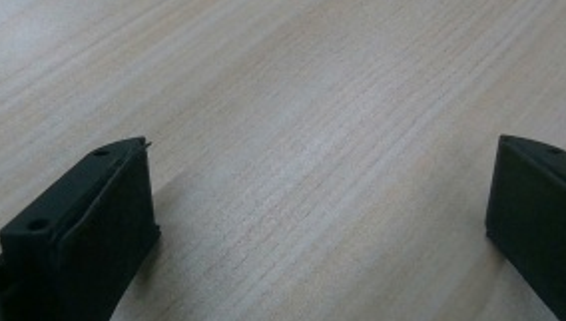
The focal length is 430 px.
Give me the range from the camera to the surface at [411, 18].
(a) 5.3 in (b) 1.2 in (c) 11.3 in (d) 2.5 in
a
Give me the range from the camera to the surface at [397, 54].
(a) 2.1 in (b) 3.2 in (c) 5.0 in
c
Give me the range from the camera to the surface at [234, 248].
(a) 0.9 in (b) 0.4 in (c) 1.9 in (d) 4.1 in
d
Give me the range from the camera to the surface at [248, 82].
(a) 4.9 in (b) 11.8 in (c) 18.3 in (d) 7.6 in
a
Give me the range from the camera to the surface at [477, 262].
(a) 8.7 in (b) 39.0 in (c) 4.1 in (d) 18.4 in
c
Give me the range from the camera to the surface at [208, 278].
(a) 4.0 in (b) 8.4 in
a
